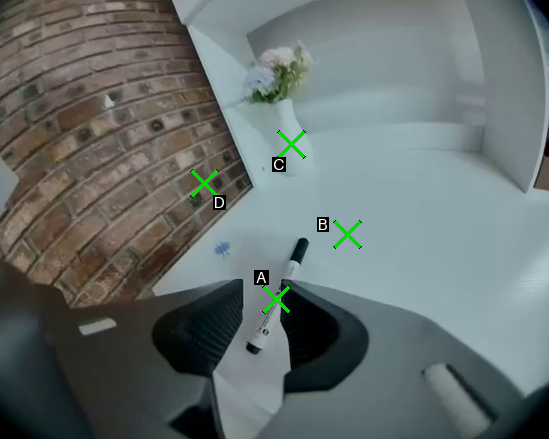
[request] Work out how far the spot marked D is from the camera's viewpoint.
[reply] The spot marked D sits about 432 millimetres away.
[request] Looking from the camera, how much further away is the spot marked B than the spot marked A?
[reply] The spot marked B is 53 millimetres farther back.
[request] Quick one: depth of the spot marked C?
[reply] 356 millimetres or so.
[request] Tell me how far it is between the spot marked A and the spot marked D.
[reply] About 411 millimetres.
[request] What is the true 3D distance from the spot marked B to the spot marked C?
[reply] It comes to 270 millimetres.
